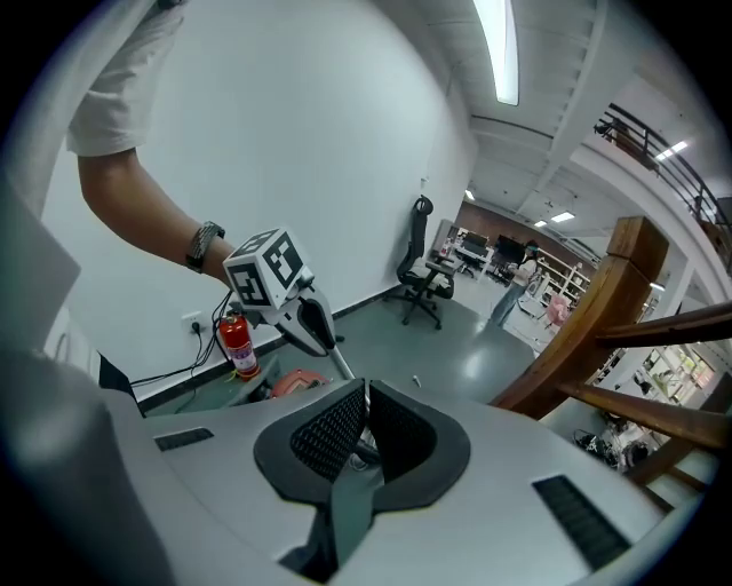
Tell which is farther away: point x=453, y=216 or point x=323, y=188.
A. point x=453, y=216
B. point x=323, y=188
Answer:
A.
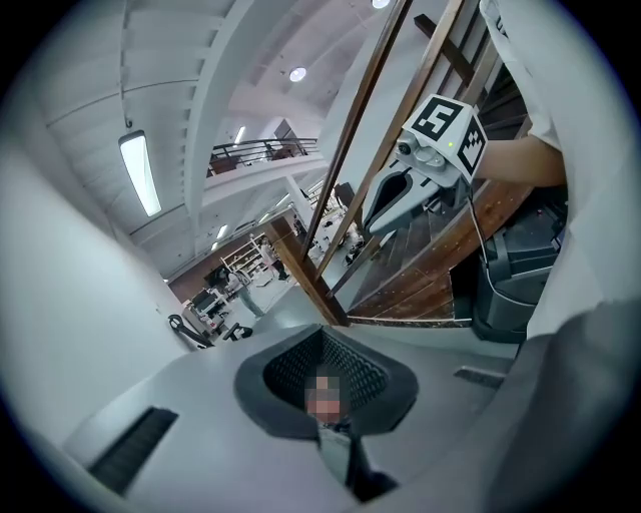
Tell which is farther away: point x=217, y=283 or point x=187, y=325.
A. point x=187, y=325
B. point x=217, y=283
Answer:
B.
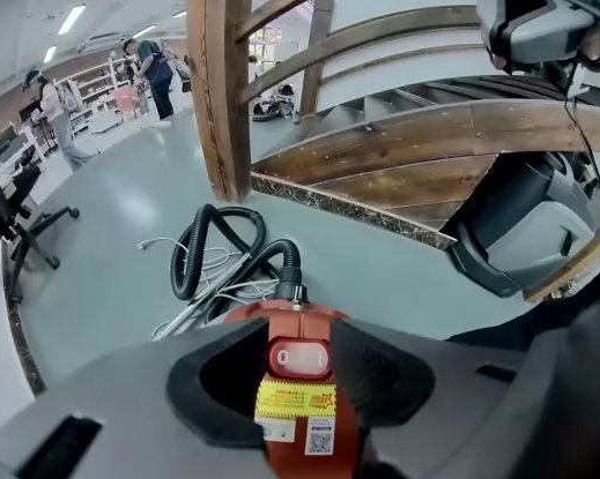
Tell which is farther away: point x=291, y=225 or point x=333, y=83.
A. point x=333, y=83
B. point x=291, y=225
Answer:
A.
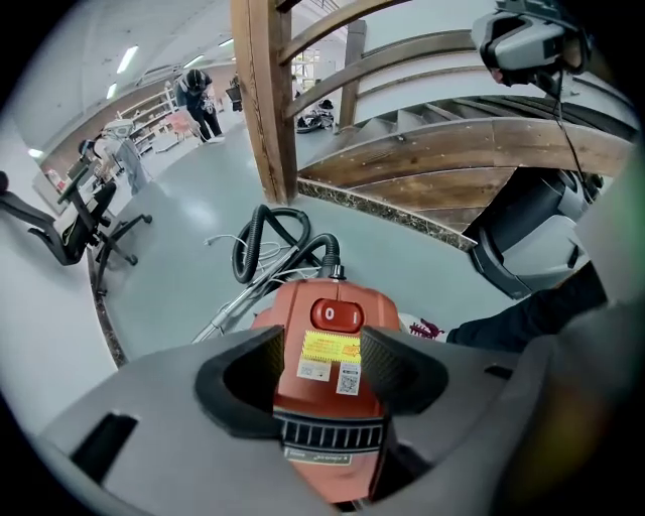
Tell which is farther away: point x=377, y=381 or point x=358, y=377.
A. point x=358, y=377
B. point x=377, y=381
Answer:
A.
